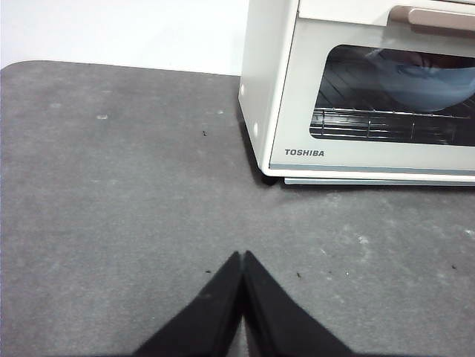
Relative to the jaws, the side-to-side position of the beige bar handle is 5 inches to the right.
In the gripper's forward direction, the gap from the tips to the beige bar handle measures 7 inches.
